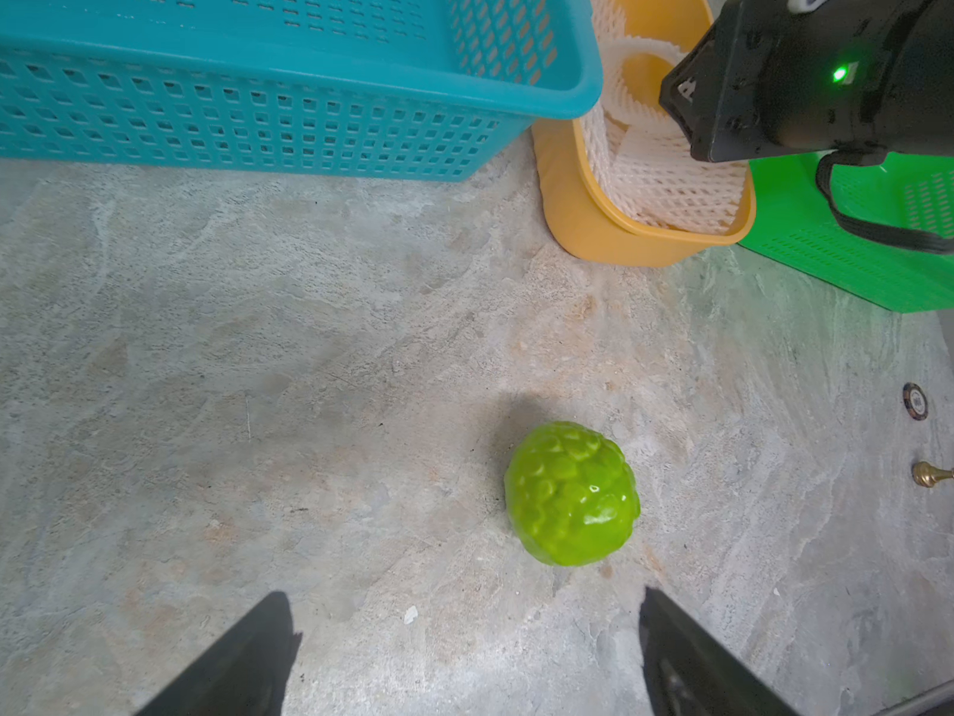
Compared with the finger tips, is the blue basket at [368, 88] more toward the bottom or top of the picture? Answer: top
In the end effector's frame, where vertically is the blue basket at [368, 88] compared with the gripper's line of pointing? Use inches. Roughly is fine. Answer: 4 inches up
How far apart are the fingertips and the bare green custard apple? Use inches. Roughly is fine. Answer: approximately 5 inches
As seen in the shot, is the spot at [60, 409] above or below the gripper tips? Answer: above
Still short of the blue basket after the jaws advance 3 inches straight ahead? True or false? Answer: true
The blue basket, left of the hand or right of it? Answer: left
